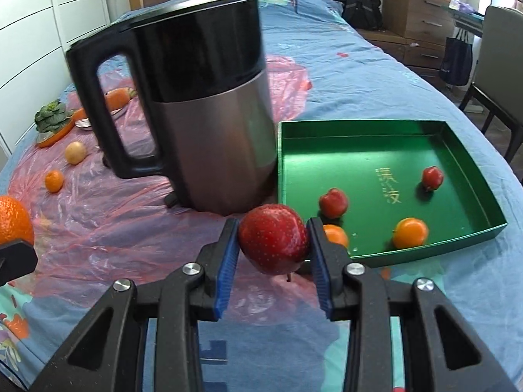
Swiping on a touchscreen showing this image from the orange at pixel (411, 231) straight over to the red apple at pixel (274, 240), would the swipe go right or left?
Left.
Once the photo is flipped top to bottom, which side of the frame holds the fruit tray at pixel (376, 160), right or left?
Right.
If the two objects were actually the same size, which would look bigger in the image, the red apple or the orange at pixel (411, 231)?
The red apple.
Reading the photo left to right like a line of English text, do you come to the orange at pixel (411, 231) before or after the photo's centre?
After.
Using a heat-style depth colormap where near is light and far is dark, would the orange at pixel (411, 231) or the red apple be the lighter patch? Answer the orange at pixel (411, 231) or the red apple.
The red apple.
